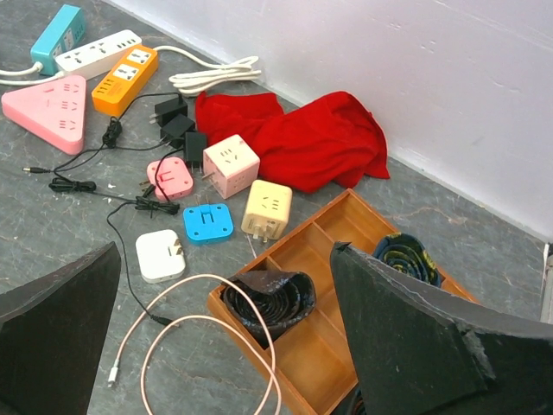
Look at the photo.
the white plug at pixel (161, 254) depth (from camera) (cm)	47.8
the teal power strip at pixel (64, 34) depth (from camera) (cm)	65.5
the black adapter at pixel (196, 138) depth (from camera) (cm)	56.7
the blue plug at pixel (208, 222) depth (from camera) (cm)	51.3
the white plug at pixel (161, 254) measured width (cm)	5.6
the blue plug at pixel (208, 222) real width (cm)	6.3
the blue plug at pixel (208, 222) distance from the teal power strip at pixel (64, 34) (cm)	44.3
